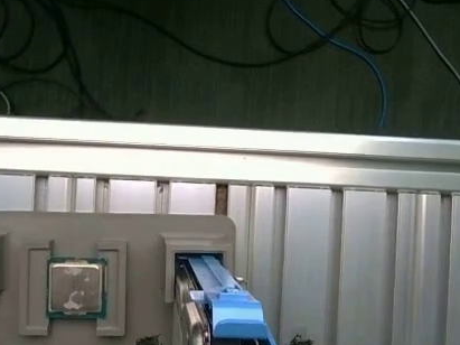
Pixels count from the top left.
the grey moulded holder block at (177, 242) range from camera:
0.261 meters
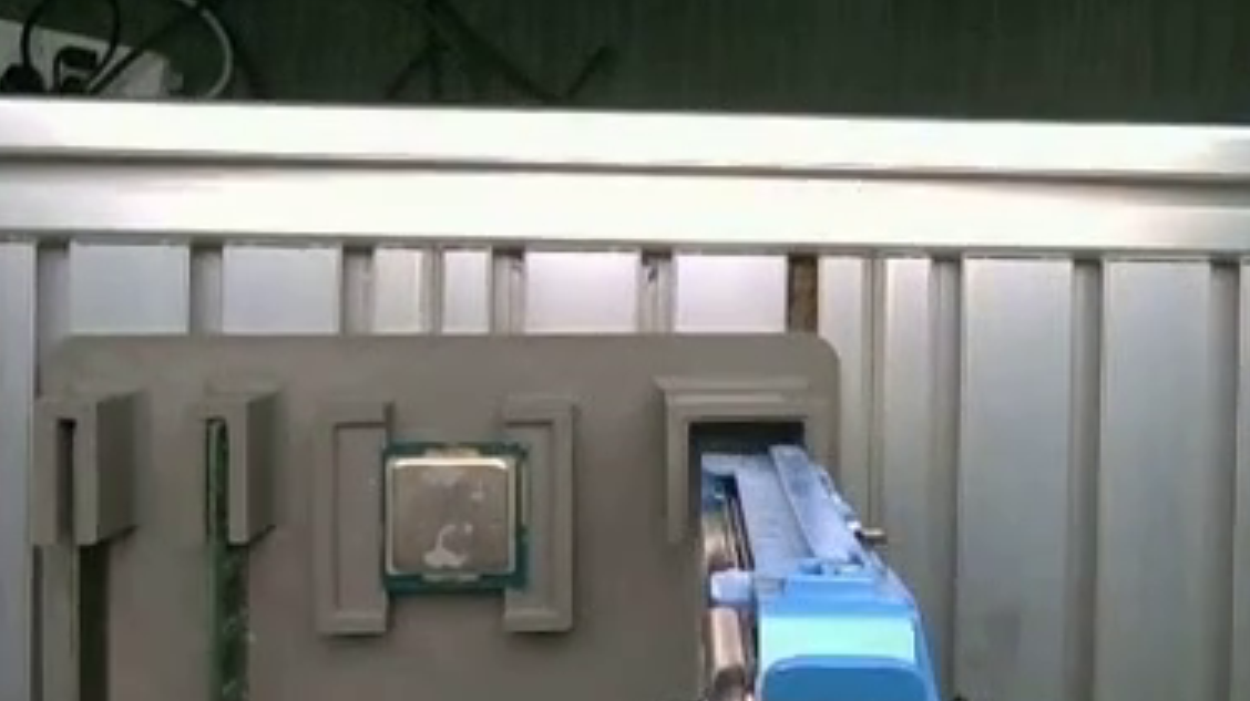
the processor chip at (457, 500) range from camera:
0.331 meters
